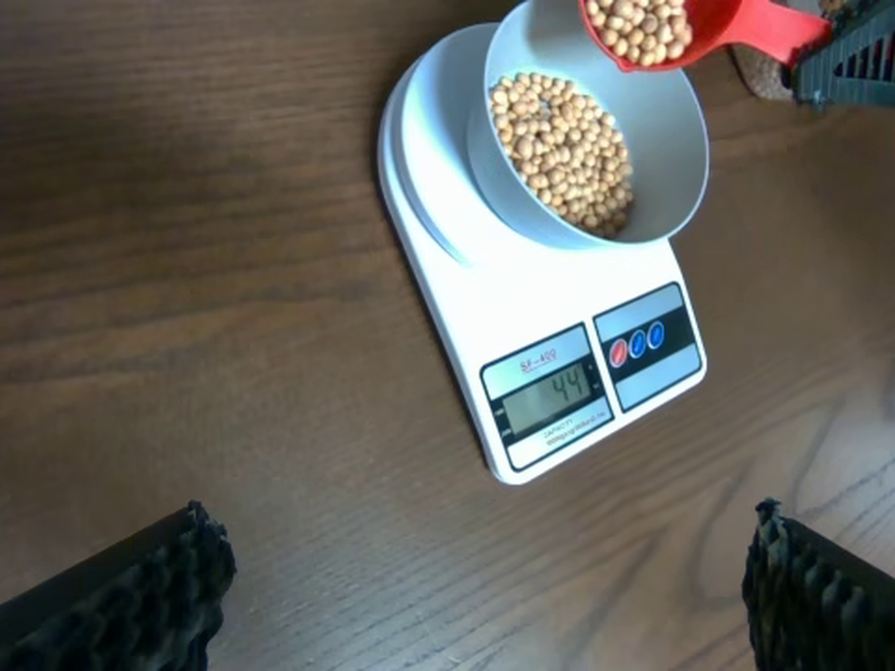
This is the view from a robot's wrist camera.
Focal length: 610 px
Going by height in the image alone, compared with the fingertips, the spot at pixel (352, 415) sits higher.
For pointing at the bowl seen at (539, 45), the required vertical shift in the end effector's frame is up.
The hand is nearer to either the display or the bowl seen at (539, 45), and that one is the display.
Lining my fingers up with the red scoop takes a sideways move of 111 millimetres to the right.
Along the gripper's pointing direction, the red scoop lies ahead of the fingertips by 193 millimetres.
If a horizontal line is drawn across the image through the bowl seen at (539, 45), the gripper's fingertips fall below it.
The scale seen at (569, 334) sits 317 millimetres from the camera.
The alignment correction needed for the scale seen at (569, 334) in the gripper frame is 40 millimetres to the right and 67 millimetres down.
